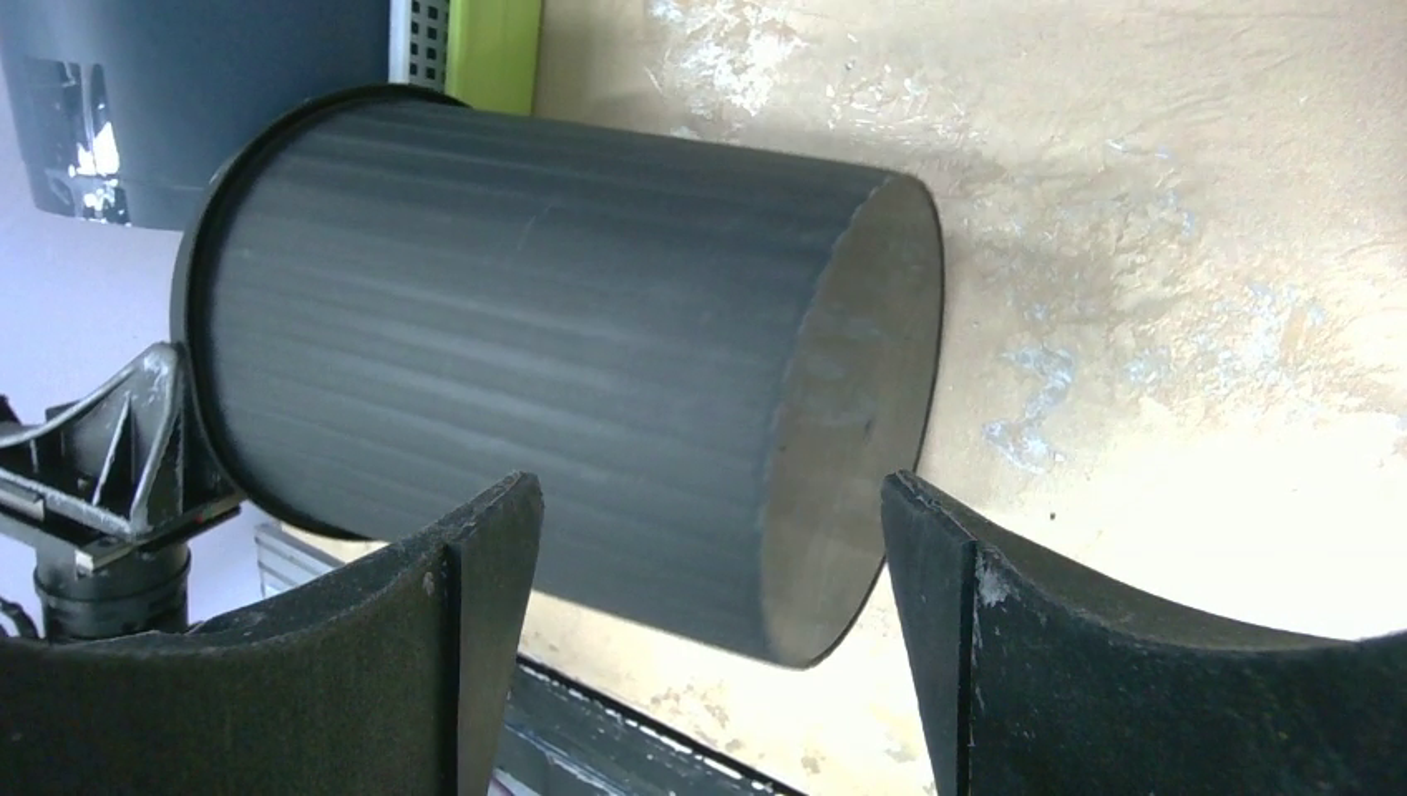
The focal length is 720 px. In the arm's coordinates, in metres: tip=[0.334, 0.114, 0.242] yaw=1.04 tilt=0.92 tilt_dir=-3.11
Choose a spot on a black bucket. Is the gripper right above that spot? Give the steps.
Black bucket: at (618, 310)
Going straight down, the gripper lands at: (997, 379)
Gap right in the picture: about -0.070 m
Gap up in the picture: about 0.034 m
Picture right, in the arm's axes = (cos(yaw), sin(yaw)) = (cos(1.04), sin(1.04)) = (0.506, 0.862)
Picture up, in the arm's axes = (-sin(yaw), cos(yaw)) = (-0.862, 0.506)
Move = gap right * picture right + gap up * picture up = -0.070 * (0.506, 0.862) + 0.034 * (-0.862, 0.506) = (-0.065, -0.043) m
New position = tip + move = (0.334, 0.114) + (-0.065, -0.043) = (0.269, 0.071) m
Distance to move = sqrt((-0.065)^2 + (-0.043)^2) = 0.078 m
Lined up (within 0.02 m)? 0.078 >= 0.02, so no
